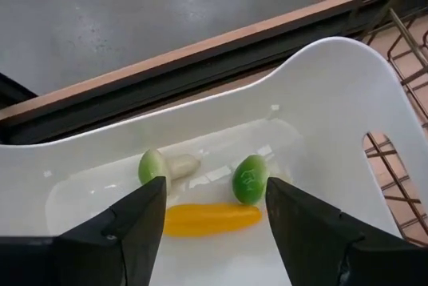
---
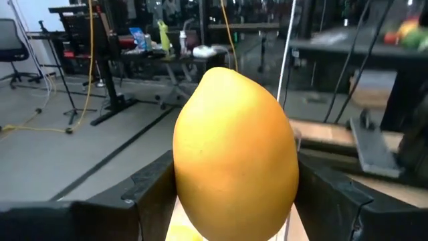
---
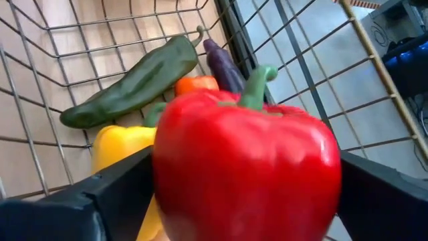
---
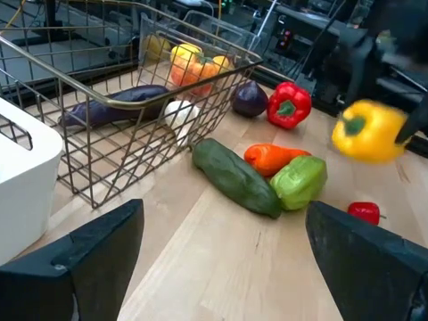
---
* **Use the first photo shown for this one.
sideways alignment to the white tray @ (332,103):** Right: 0.061 meters.
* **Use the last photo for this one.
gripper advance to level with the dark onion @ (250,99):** 0.409 meters.
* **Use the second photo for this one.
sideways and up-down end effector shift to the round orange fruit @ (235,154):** Left: 0.003 meters, then up: 0.018 meters.
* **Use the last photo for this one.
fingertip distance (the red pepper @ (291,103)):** 0.439 meters.
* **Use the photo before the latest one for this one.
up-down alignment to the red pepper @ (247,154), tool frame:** Up: 0.019 meters.
